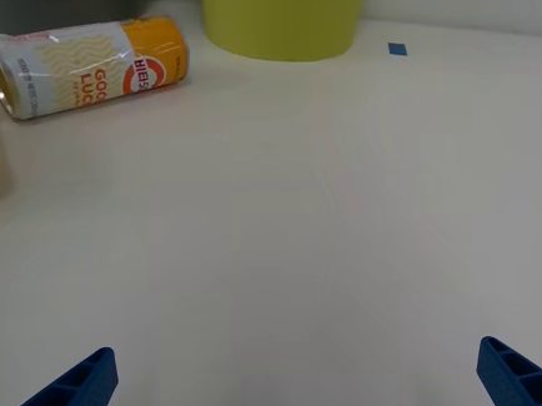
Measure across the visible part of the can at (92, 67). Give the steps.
Actual span: about 5.2 cm
Opposite edges: (88, 26), (97, 102)
Apparent span = sqrt((97 - 88)^2 + (102 - 26)^2) = 77 px
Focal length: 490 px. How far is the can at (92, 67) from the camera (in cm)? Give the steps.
Depth = focal length * actual span / apparent span = 490 * 5.2 / 77 = 33.1 cm
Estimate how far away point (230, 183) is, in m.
0.30
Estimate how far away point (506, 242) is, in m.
0.27
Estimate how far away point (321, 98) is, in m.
0.41
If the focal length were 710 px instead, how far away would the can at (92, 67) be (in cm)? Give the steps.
Depth = focal length * actual span / apparent span = 710 * 5.2 / 77 = 47.9 cm
